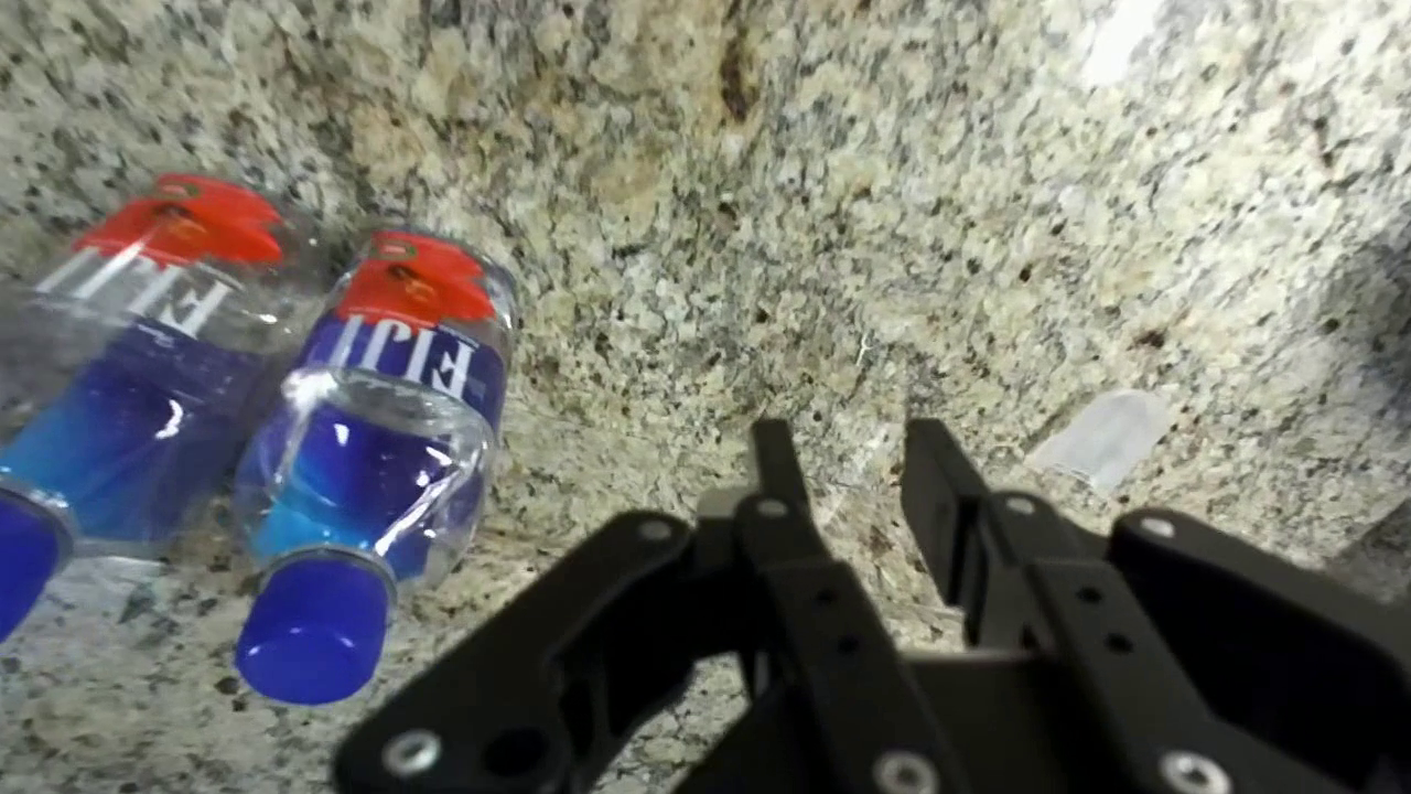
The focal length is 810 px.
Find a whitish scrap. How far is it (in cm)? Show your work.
Pixel: (1105, 439)
Edges: (1067, 474), (1167, 391)
Apparent size = sqrt((1167 - 1067)^2 + (474 - 391)^2) = 130 px
True size ≈ 6.4 cm
Distance from the camera = focal length * true size / apparent size = 810 * 6.4 / 130 = 39.9 cm
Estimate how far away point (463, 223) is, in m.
0.316
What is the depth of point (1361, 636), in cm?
9.6
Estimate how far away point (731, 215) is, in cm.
32.6
